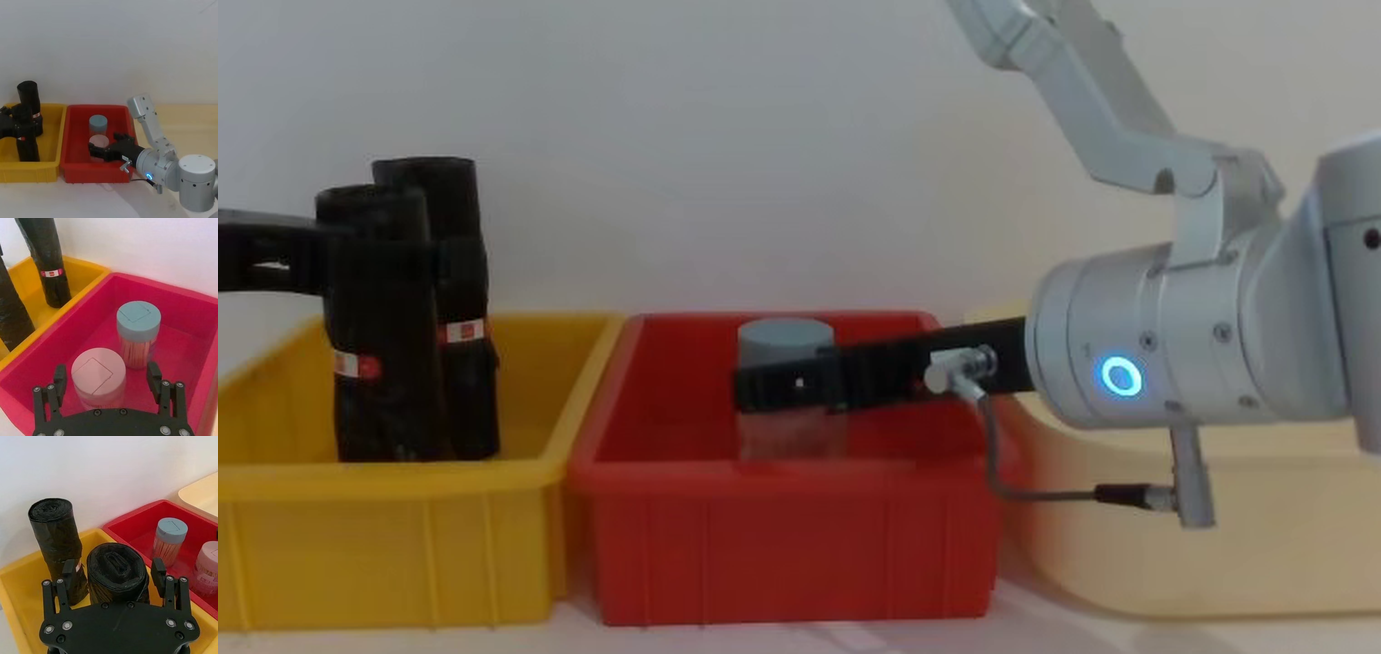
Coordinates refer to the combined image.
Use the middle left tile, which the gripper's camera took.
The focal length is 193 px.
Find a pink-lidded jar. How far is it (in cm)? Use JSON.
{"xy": [94, 383], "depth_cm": 16.1}
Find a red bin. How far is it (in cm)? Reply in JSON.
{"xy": [181, 300], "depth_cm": 26.0}
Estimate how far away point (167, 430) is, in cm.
10.3
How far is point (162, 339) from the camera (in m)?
0.284
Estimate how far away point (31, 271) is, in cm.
37.3
